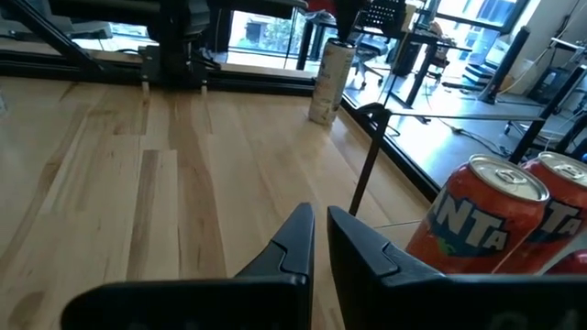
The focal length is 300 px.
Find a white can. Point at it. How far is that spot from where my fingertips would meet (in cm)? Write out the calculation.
Where the fingertips would meet: pixel (327, 216), depth ≈ 10.9 cm
White can: pixel (337, 56), depth ≈ 52.9 cm
Ahead = object depth - fingertip depth = 52.9 - 10.9 = 42.0 cm
Right of the fingertips ≈ 5.7 cm
Down from the fingertips ≈ -21.3 cm
Distance = √(ahead² + right² + down²) = √(42.0² + 5.7² + (-21.3)²) = 47.4 cm
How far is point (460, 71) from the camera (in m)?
4.83
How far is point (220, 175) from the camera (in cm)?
41.1
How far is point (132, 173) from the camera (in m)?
0.38
